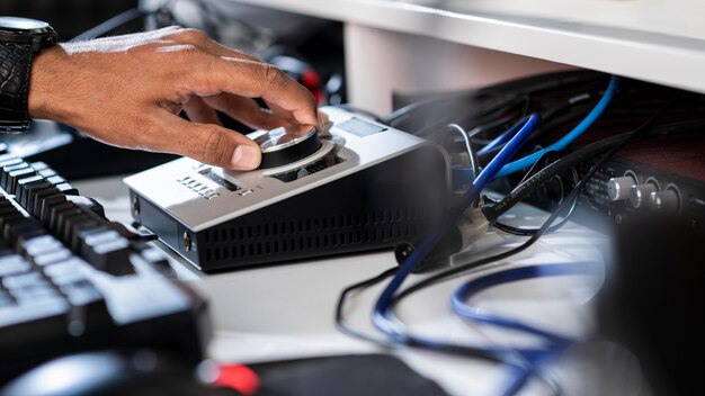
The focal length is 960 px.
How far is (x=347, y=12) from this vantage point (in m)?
1.14

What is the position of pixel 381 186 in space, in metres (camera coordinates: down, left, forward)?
(-0.01, -0.02, 0.74)

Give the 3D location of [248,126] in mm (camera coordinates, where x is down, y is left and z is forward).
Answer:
(-72, 105, 969)

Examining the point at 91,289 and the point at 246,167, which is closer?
the point at 91,289

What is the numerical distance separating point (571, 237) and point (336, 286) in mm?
210

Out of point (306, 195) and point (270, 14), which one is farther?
point (270, 14)

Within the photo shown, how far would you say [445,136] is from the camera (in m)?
0.88

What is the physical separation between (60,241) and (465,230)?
11.5 inches

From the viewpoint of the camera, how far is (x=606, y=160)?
0.76 meters

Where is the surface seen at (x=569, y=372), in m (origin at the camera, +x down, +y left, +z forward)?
(0.09, -0.12, 0.51)

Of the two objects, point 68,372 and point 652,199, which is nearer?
point 68,372

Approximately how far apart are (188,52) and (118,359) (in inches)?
18.2

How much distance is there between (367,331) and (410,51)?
63 cm

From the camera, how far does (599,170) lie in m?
0.77

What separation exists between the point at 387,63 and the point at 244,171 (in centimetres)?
44

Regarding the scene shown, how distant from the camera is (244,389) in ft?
1.54

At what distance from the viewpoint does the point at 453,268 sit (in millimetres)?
701

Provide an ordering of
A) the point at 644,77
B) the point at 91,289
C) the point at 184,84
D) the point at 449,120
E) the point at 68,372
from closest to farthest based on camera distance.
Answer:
1. the point at 68,372
2. the point at 91,289
3. the point at 644,77
4. the point at 184,84
5. the point at 449,120

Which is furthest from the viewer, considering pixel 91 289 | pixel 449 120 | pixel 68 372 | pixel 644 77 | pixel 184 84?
pixel 449 120

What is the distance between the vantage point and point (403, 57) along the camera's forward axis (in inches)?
46.1

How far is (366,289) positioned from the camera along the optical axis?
0.67 metres

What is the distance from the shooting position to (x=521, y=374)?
499 millimetres

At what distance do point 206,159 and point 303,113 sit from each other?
10 centimetres
